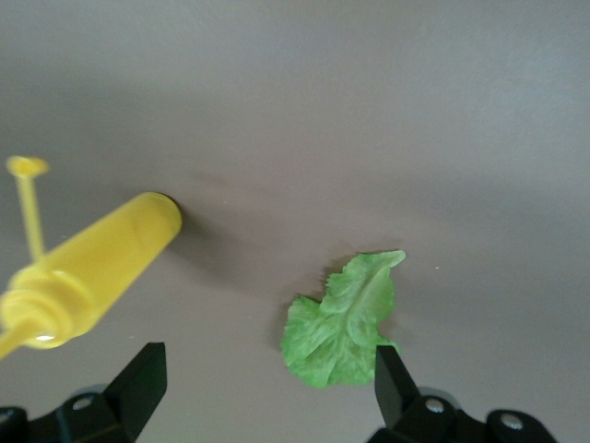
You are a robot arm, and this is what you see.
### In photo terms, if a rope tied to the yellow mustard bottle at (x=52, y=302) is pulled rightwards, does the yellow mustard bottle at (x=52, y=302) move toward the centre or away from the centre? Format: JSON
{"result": "toward the centre"}

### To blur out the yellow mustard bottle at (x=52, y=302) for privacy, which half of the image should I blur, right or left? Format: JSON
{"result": "left"}

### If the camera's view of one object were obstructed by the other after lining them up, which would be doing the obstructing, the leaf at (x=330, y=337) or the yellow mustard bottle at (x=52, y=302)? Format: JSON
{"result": "the yellow mustard bottle"}

